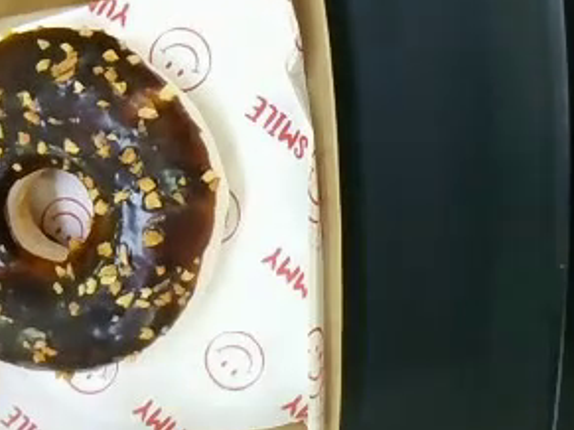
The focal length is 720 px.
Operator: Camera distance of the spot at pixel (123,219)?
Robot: About 16.9 centimetres.
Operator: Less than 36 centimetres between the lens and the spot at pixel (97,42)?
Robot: Yes.
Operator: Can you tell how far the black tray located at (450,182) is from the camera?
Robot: About 19.5 centimetres.
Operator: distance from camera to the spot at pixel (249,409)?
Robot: About 20.5 centimetres.
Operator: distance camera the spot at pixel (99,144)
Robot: About 16.7 centimetres.
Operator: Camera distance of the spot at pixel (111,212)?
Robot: About 17.0 centimetres.
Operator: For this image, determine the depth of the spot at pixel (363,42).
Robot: About 19.2 centimetres.
